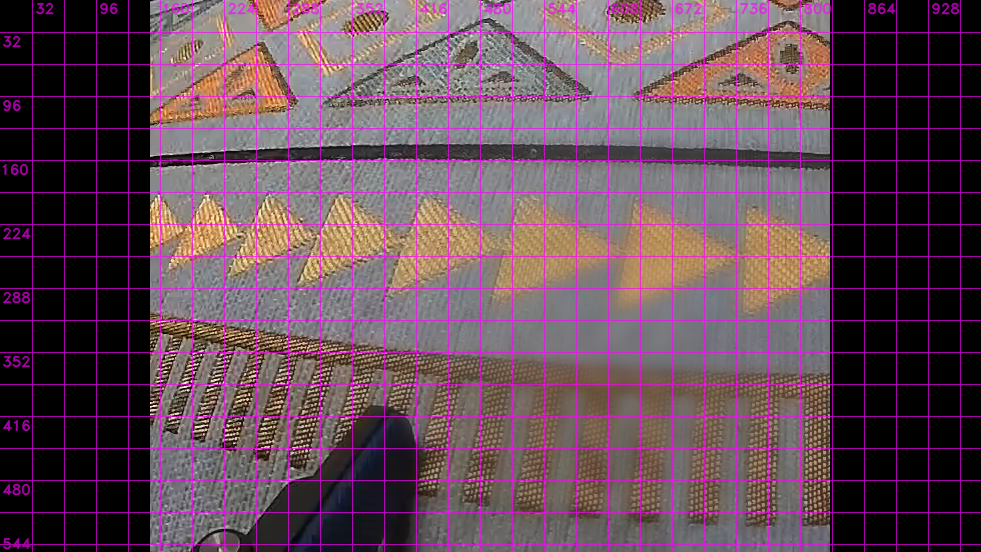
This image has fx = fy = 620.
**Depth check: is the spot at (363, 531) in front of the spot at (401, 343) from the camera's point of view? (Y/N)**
Y

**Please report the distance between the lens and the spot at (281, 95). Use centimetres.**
20.1 centimeters

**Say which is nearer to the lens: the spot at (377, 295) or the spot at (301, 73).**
The spot at (377, 295)

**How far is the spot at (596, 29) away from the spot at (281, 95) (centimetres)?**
10.9 centimeters

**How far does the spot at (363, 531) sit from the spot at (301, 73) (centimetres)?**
16.2 centimeters

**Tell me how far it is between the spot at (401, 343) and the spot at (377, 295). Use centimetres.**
1.5 centimeters

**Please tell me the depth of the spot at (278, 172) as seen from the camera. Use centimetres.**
17.8 centimeters

